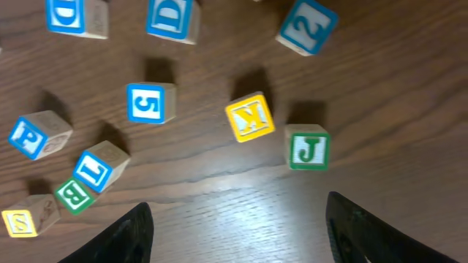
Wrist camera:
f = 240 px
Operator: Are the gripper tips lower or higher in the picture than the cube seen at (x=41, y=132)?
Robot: lower
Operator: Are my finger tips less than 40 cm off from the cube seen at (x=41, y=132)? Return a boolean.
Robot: true
